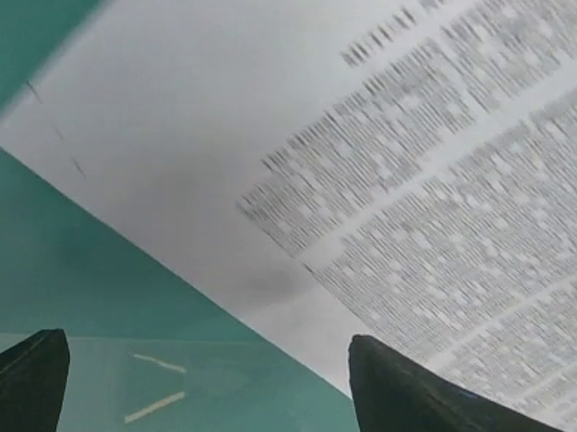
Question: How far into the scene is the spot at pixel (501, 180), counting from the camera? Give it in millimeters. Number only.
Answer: 170

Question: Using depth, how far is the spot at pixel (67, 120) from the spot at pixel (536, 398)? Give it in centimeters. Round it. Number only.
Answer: 20

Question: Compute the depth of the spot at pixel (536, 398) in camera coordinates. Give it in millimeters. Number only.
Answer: 236

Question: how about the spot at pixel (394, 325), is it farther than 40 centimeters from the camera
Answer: no

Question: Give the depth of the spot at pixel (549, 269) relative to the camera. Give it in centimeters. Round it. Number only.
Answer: 19

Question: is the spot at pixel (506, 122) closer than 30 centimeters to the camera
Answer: yes

